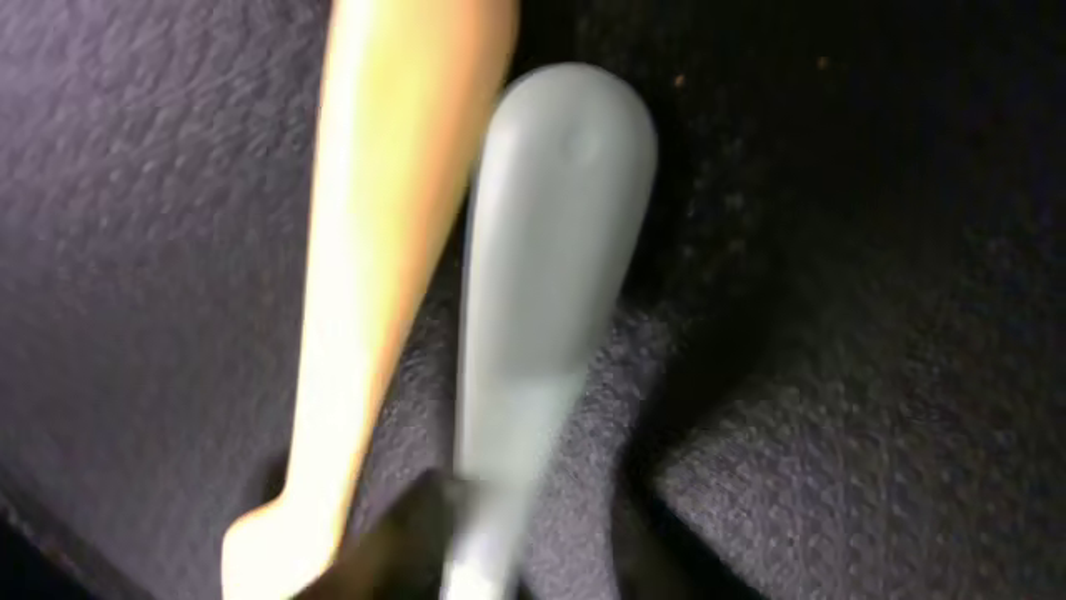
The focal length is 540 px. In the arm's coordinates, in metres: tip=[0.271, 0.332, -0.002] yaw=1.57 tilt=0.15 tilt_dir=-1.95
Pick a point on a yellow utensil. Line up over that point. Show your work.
Yellow utensil: pixel (392, 219)
Going straight down, the gripper lands at: (527, 497)
Error right in the picture ≈ -0.019 m
Error up in the picture ≈ 0.050 m
Picture right, in the arm's axes = (cos(yaw), sin(yaw)) = (cos(1.57), sin(1.57)) = (0.001, 1.000)
Picture up, in the arm's axes = (-sin(yaw), cos(yaw)) = (-1.000, 0.001)
Move = error right × picture right + error up × picture up = -0.019 × (0.001, 1.000) + 0.050 × (-1.000, 0.001) = (-0.050, -0.019) m
Target = tip + move = (0.271, 0.332) + (-0.050, -0.019) = (0.221, 0.313) m
Length of the move = √((-0.050)² + (-0.019)²) = 0.053 m
Lined up to begin with (within 0.02 m)? 0.053 ≥ 0.02, so no
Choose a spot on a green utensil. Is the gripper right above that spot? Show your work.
Green utensil: pixel (542, 250)
Going straight down, the gripper lands at: (527, 497)
Error right in the picture ≈ 0.002 m
Error up in the picture ≈ 0.046 m
Picture right, in the arm's axes = (cos(yaw), sin(yaw)) = (cos(1.57), sin(1.57)) = (0.001, 1.000)
Picture up, in the arm's axes = (-sin(yaw), cos(yaw)) = (-1.000, 0.001)
Move = error right × picture right + error up × picture up = 0.002 × (0.001, 1.000) + 0.046 × (-1.000, 0.001) = (-0.046, 0.002) m
Target = tip + move = (0.271, 0.332) + (-0.046, 0.002) = (0.225, 0.334) m
Length of the move = √((-0.046)² + 0.002²) = 0.046 m
Lined up (within 0.02 m)? 0.046 ≥ 0.02, so no
